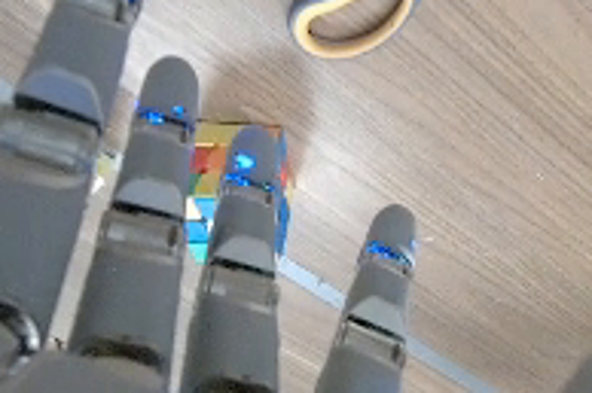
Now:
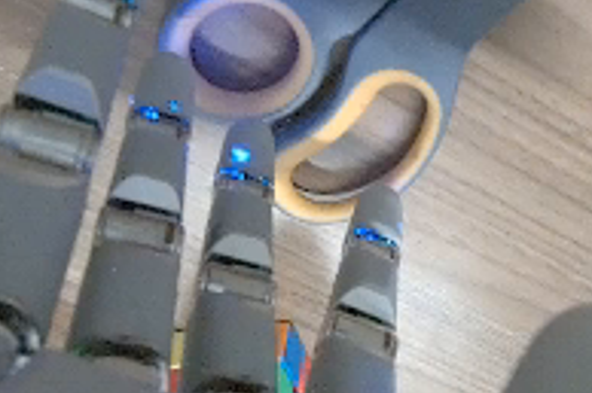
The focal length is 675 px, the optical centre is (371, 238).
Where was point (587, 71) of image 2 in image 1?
out of view
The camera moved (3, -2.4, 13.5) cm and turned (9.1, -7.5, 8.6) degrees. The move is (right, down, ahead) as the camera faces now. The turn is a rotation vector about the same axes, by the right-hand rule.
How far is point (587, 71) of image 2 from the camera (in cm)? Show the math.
Same point in image 1: out of view, so can't triangulate
Depth by eye ≈ 19.6 cm
